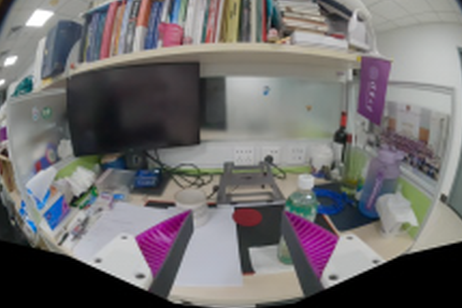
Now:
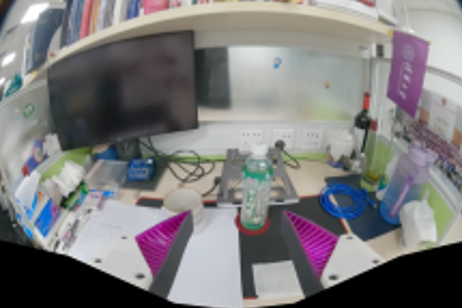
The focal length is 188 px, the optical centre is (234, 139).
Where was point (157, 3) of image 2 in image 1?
[174, 39]
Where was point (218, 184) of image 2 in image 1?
[216, 191]
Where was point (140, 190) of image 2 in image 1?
[148, 195]
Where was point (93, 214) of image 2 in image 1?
[103, 213]
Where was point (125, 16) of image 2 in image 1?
[144, 44]
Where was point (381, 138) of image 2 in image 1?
[356, 149]
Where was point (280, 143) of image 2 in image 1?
[269, 157]
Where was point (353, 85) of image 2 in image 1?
[332, 106]
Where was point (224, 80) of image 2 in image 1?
[222, 105]
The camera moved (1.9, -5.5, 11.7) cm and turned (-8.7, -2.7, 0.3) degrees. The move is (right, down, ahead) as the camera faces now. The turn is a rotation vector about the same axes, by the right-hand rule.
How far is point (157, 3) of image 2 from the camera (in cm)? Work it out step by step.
Match in image 1: (174, 39)
Lens distortion: too large to triangulate
Depth ≈ 30.3 cm
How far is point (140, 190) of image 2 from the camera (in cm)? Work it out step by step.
Match in image 1: (148, 195)
Lens distortion: too large to triangulate
Depth ≈ 54.2 cm
